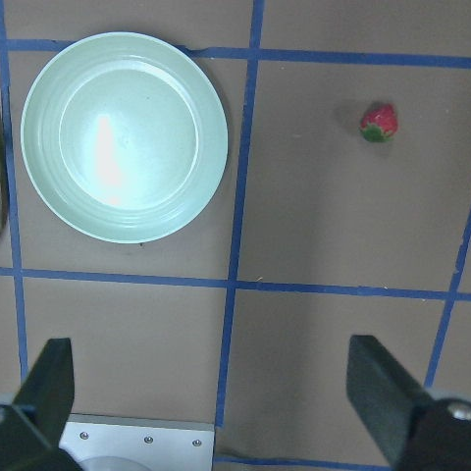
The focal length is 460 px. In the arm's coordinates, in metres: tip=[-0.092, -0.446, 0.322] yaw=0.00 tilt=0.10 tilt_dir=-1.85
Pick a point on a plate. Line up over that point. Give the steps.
Plate: pixel (124, 128)
Spot straight below the gripper: (203, 179)
Error right in the picture ≈ -0.077 m
Error up in the picture ≈ 0.050 m
Picture right, in the arm's axes = (cos(yaw), sin(yaw)) = (cos(0.00), sin(0.00)) = (1.000, 0.000)
Picture up, in the arm's axes = (-sin(yaw), cos(yaw)) = (0.000, 1.000)
Move = error right × picture right + error up × picture up = -0.077 × (1.000, 0.000) + 0.050 × (0.000, 1.000) = (-0.077, 0.050) m
Goal = tip + move = (-0.092, -0.446) + (-0.077, 0.050) = (-0.169, -0.396) m
Distance to move = √((-0.077)² + 0.050²) = 0.092 m
Lined up already (within 0.02 m)? 0.092 ≥ 0.02, so no
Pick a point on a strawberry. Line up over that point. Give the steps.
Strawberry: pixel (379, 125)
Spot straight below the gripper: (203, 179)
Error right in the picture ≈ 0.159 m
Error up in the picture ≈ 0.050 m
Picture right, in the arm's axes = (cos(yaw), sin(yaw)) = (cos(0.00), sin(0.00)) = (1.000, 0.000)
Picture up, in the arm's axes = (-sin(yaw), cos(yaw)) = (0.000, 1.000)
Move = error right × picture right + error up × picture up = 0.159 × (1.000, 0.000) + 0.050 × (0.000, 1.000) = (0.159, 0.050) m
Goal = tip + move = (-0.092, -0.446) + (0.159, 0.050) = (0.067, -0.396) m
Distance to move = √(0.159² + 0.050²) = 0.167 m
Lined up already (within 0.02 m)? 0.167 ≥ 0.02, so no
